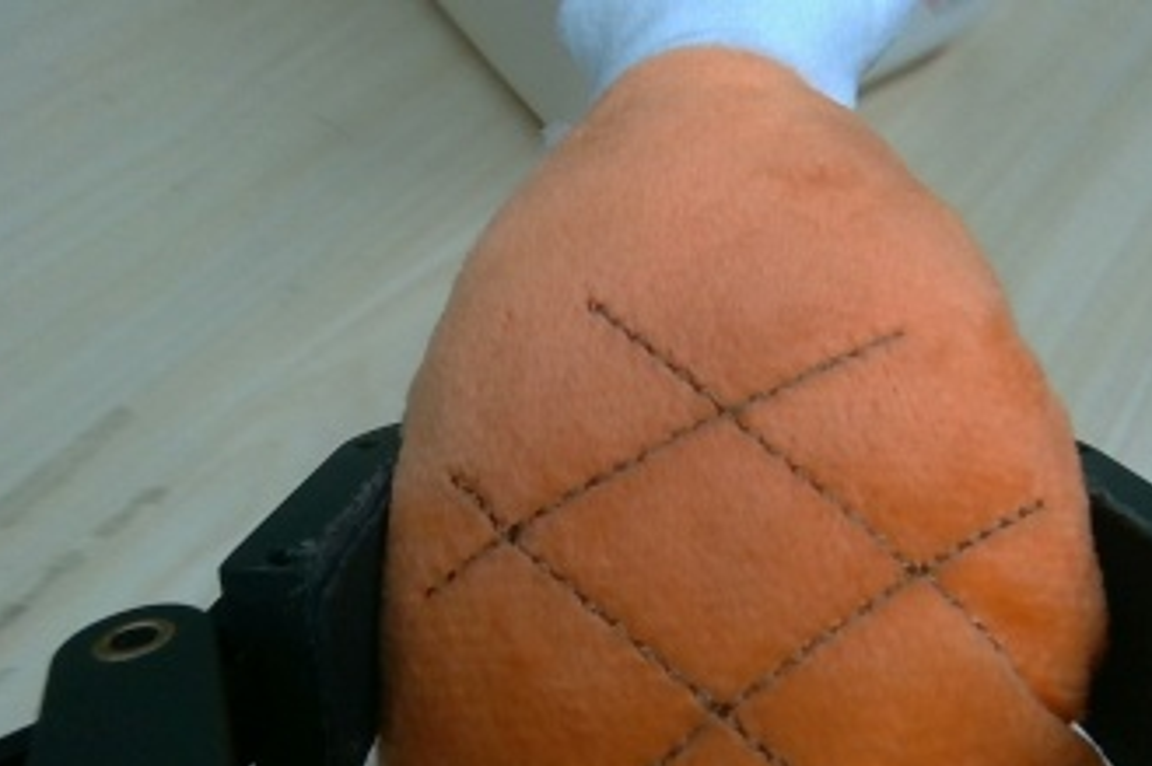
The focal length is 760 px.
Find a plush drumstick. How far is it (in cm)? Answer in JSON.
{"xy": [740, 508], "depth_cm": 6.2}
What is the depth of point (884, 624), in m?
0.06
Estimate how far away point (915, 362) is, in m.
0.06
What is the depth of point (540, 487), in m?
0.07
